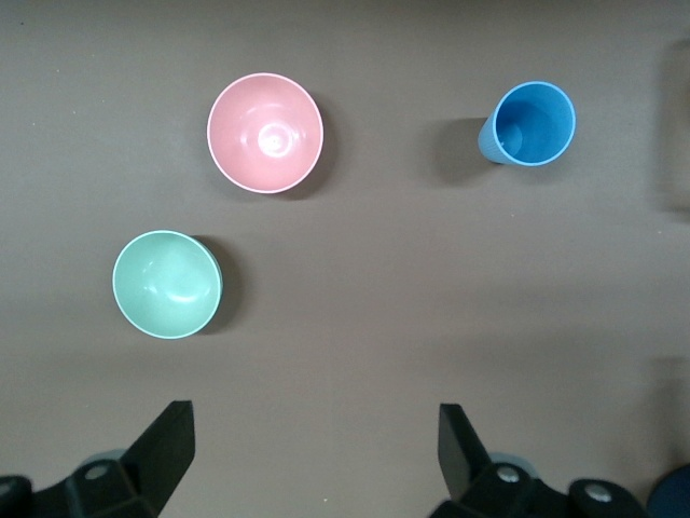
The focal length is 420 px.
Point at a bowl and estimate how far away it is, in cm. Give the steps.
Location: (264, 132)
Opposite edges: (265, 73), (265, 192)
Size in the image = 192 - 73 = 119 px
True size ≈ 13.5 cm
Depth = focal length * true size / size in the image = 420 * 13.5 / 119 = 47.6 cm
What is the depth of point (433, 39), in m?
0.509
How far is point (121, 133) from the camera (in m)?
0.540
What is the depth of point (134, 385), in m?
0.586
